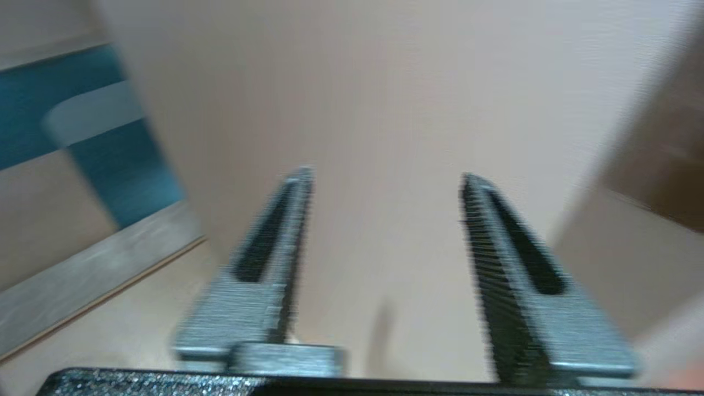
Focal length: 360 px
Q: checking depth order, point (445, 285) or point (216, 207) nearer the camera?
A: point (445, 285)
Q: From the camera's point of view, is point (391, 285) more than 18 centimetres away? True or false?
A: true
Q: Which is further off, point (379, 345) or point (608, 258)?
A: point (379, 345)
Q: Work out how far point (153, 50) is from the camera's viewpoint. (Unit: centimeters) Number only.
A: 57.3
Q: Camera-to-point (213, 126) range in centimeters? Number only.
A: 55.8
